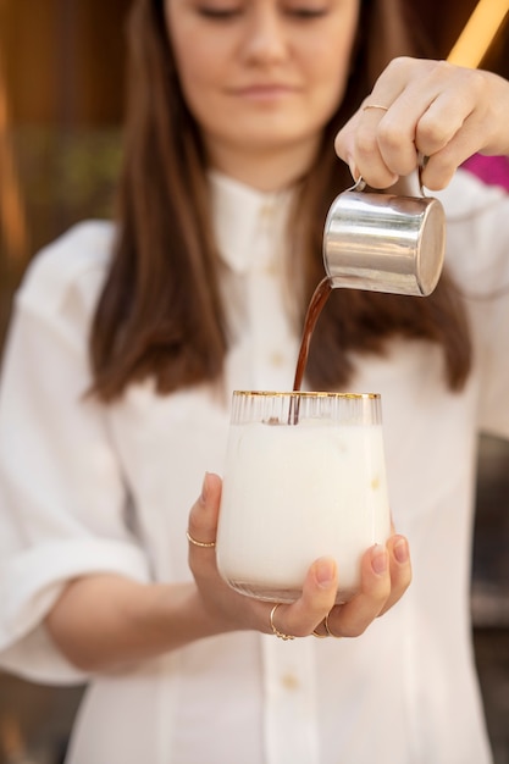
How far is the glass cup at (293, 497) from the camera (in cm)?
84.6
